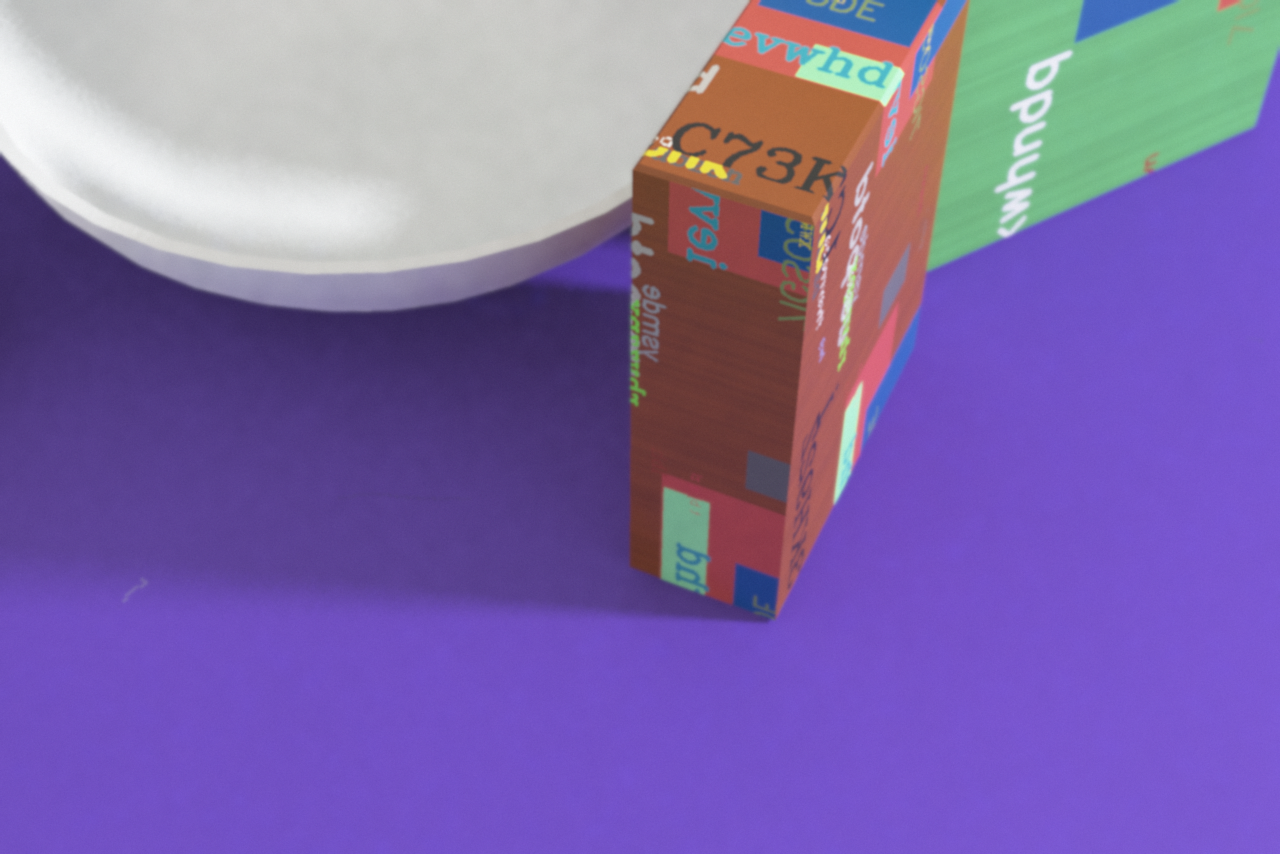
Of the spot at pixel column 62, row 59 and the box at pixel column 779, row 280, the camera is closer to the box at pixel column 779, row 280.
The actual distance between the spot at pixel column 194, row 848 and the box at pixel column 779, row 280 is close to 0.131 meters.
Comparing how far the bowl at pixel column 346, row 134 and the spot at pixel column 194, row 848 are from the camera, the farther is the bowl at pixel column 346, row 134.
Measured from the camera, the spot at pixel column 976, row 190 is 0.398 meters away.
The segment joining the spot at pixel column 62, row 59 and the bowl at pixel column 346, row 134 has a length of 0.060 meters.
